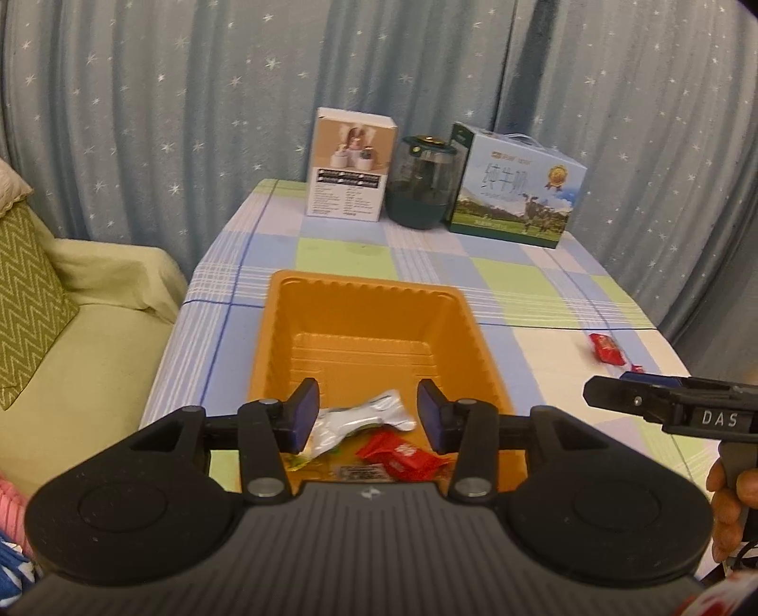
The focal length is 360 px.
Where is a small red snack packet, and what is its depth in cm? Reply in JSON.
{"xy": [401, 458], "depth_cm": 26.1}
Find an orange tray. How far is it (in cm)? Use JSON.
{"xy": [364, 336], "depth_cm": 40.6}
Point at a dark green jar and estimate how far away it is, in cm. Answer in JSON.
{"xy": [419, 186], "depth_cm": 60.6}
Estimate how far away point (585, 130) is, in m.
0.732
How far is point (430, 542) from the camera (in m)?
0.046
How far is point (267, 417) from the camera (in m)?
0.091
